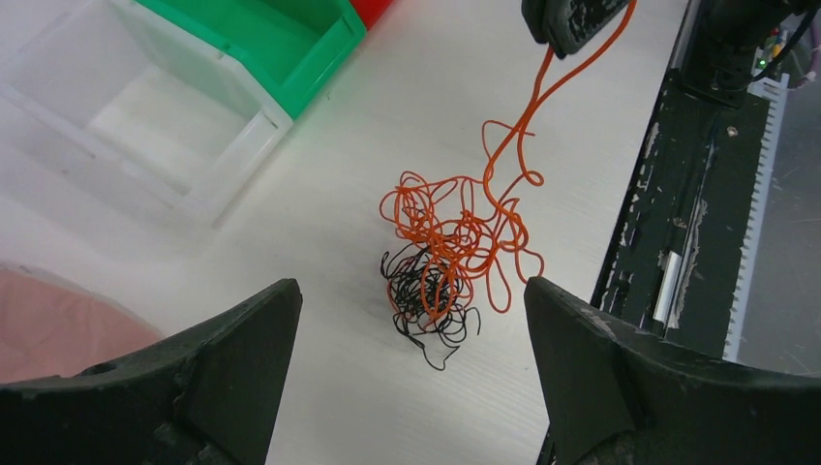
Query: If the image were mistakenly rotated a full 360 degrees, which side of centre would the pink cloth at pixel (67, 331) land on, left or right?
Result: left
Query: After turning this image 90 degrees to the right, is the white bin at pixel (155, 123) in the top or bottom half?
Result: top
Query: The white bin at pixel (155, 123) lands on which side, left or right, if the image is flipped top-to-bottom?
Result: left
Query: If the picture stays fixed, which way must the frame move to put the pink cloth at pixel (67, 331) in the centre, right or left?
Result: left
